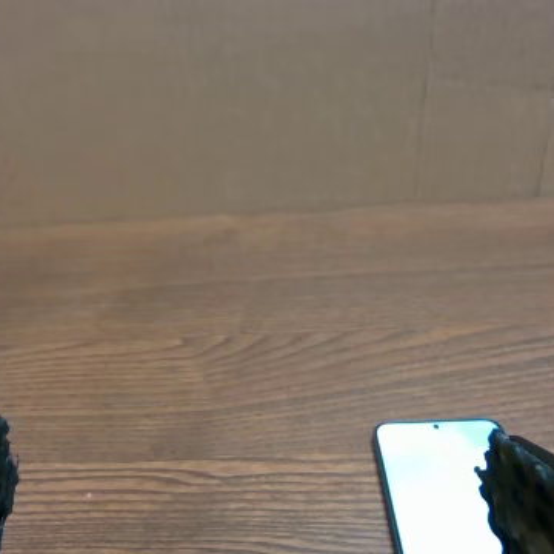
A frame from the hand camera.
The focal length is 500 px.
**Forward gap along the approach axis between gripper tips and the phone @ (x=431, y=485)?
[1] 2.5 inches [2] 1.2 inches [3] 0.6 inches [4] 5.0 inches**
[4] 5.0 inches

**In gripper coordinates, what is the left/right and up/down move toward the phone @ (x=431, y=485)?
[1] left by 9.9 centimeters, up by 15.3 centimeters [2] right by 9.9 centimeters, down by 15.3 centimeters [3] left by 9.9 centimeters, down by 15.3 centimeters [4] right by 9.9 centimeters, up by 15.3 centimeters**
[2] right by 9.9 centimeters, down by 15.3 centimeters

